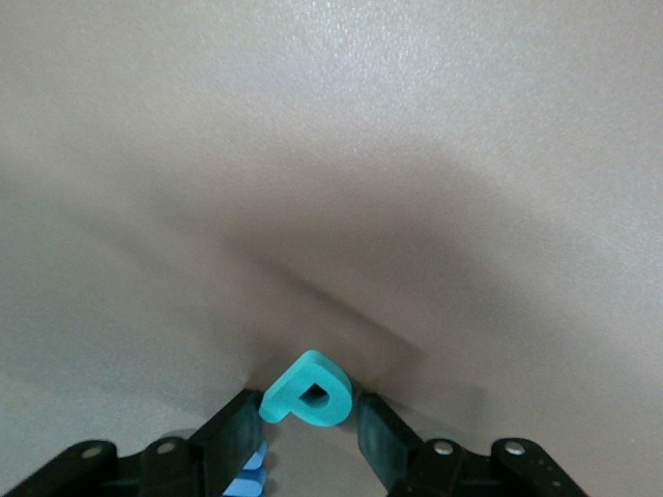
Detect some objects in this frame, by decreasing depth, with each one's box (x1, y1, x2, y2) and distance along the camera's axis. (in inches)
- blue foam piece: [243, 440, 267, 470]; 5.9 in
- blue foam piece: [259, 350, 352, 427]; 5.7 in

